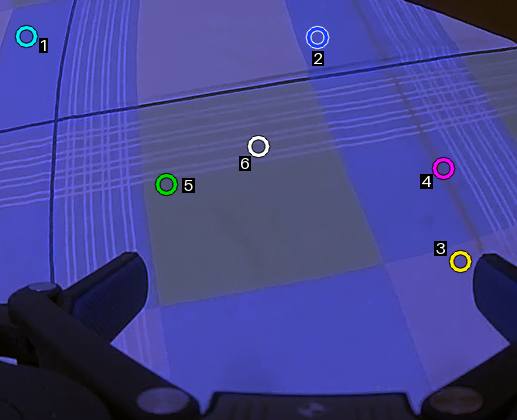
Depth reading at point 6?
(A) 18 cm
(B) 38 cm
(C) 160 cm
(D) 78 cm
(B)

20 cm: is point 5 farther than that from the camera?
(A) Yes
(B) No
(A)

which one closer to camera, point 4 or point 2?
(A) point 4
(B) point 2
(A)

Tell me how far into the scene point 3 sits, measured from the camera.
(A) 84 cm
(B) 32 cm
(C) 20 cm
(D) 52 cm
(B)

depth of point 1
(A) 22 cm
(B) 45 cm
(B)

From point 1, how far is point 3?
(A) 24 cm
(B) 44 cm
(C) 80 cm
(B)

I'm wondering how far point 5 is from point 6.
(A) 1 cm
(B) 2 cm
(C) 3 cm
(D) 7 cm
(D)

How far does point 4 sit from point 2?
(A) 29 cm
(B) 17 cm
(B)

